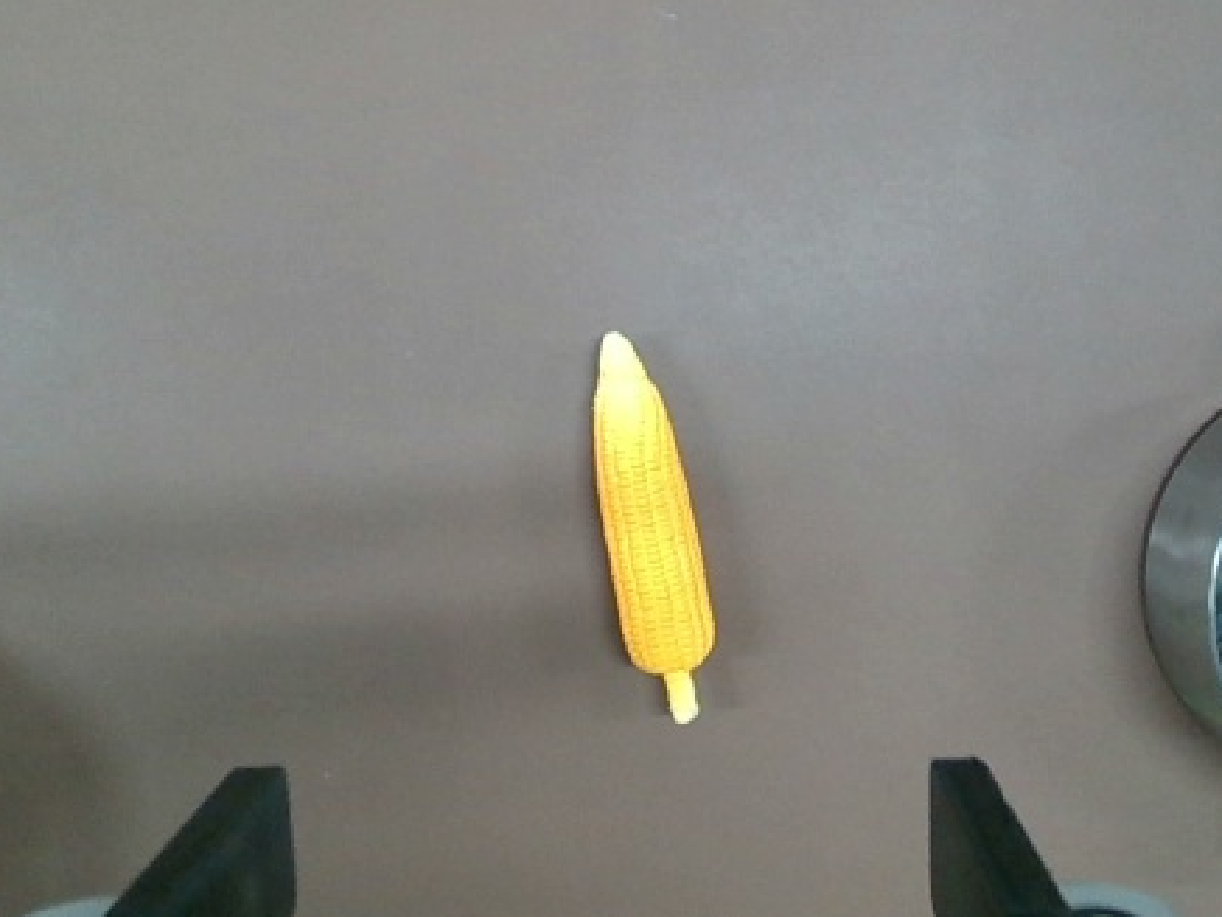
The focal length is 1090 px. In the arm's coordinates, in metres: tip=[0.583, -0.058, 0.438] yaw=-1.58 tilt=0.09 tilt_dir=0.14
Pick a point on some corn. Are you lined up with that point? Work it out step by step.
Corn: pixel (643, 500)
Where the gripper would land: (668, 479)
Error right in the image ≈ -0.013 m
Error up in the image ≈ -0.009 m
Image right, in the arm's axes = (cos(yaw), sin(yaw)) = (cos(-1.58), sin(-1.58)) = (-0.009, -1.000)
Image up, in the arm's axes = (-sin(yaw), cos(yaw)) = (1.000, -0.009)
Move = error right × image right + error up × image up = -0.013 × (-0.009, -1.000) + (-0.009) × (1.000, -0.009) = (-0.009, 0.013) m
Target = tip + move = (0.583, -0.058) + (-0.009, 0.013) = (0.574, -0.045) m
Length of the move = √((-0.009)² + 0.013²) = 0.016 m
Lined up (within 0.02 m)? 0.016 < 0.02, so yes
